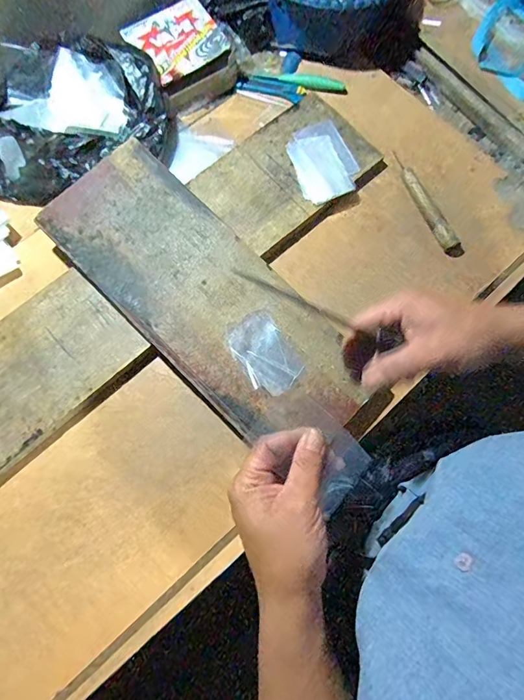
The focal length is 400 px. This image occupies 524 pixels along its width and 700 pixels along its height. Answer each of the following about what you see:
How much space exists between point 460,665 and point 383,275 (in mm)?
473

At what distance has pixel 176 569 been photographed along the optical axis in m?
0.488

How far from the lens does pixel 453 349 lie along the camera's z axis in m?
0.306

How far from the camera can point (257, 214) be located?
1.927ft

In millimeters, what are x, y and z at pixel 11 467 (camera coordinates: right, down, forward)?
(-309, 144, 496)

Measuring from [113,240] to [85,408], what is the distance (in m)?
0.225

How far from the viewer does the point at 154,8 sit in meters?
0.639

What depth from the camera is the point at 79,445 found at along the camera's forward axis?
1.717 feet

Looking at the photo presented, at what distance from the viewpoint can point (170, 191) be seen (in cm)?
55.4

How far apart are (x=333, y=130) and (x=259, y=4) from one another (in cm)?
25.1

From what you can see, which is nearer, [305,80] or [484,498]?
[484,498]

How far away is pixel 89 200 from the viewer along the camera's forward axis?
542mm

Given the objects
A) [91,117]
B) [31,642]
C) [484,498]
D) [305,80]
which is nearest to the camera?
[484,498]

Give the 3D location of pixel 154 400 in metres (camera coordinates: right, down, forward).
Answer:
(-0.145, 0.067, 0.538)

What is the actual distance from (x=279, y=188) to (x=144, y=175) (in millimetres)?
193

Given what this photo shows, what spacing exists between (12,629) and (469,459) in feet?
1.733

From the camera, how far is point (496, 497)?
0.283m

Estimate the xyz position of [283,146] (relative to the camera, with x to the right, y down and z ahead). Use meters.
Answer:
(0.032, -0.311, 0.614)

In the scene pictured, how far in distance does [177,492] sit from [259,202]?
0.420 meters

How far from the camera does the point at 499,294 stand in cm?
61.4

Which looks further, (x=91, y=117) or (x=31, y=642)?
(x=91, y=117)

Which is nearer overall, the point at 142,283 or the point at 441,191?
the point at 142,283

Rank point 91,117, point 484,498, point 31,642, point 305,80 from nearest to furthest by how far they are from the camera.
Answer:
point 484,498 → point 31,642 → point 91,117 → point 305,80
